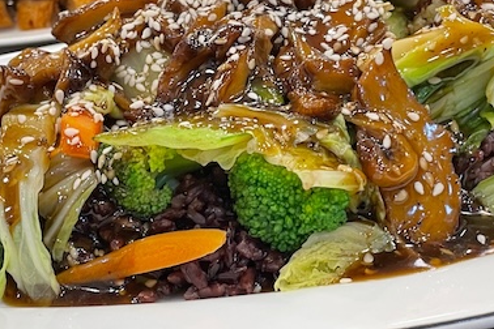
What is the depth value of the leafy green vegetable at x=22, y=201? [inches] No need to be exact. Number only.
17
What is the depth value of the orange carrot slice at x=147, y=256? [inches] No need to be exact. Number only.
17
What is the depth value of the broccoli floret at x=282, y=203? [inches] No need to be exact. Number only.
17
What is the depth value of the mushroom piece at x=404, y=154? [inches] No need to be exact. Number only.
17
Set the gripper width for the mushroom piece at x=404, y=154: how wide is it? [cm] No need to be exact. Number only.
3
